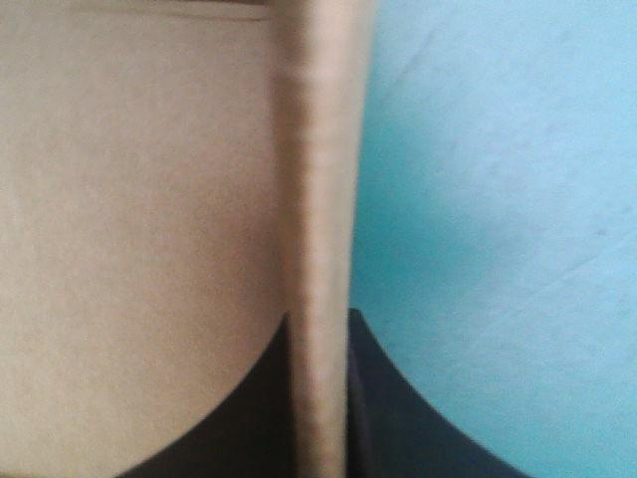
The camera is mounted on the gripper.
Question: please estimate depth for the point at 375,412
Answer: around 3.0 in

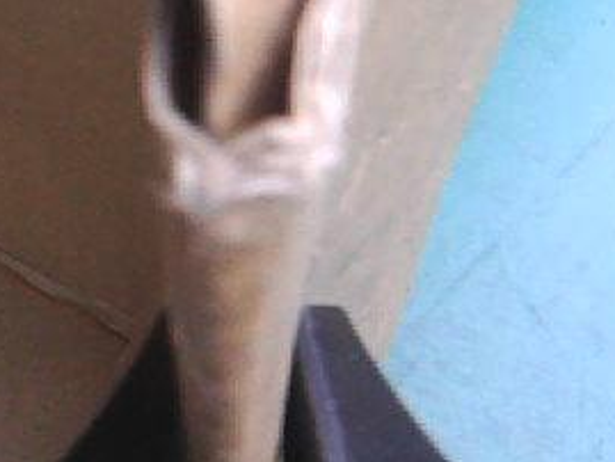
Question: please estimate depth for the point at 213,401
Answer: around 3.9 in

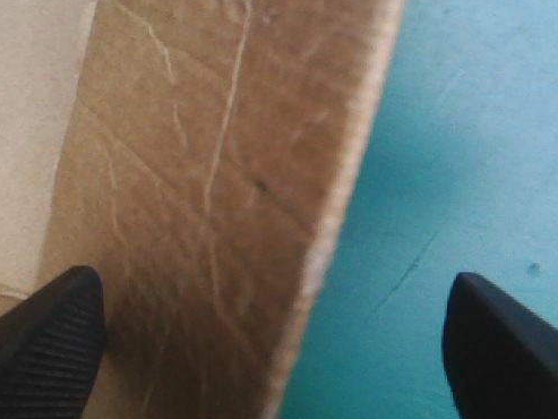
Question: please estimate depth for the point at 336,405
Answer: around 8.2 in

